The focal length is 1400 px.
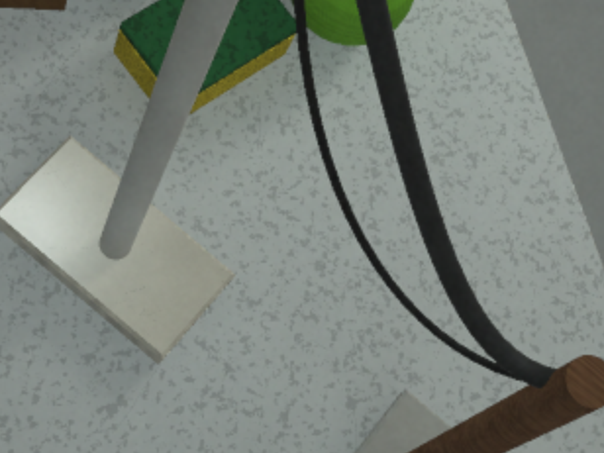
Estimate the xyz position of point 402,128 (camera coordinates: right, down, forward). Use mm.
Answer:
(34, -33, 475)

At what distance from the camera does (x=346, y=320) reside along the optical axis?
787 mm

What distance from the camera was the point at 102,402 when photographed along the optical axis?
73.8 cm

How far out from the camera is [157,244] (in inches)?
29.85

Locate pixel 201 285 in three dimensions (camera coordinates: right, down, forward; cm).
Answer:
(-5.5, 3.2, 75.7)

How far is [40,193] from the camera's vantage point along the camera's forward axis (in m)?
0.751

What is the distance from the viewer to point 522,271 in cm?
82.4

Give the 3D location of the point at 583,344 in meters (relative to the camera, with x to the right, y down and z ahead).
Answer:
(0.163, 0.068, 0.819)

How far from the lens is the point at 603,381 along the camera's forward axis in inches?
20.91

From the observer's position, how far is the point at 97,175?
76.2cm

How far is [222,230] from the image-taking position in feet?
2.580

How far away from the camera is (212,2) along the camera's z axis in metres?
0.483
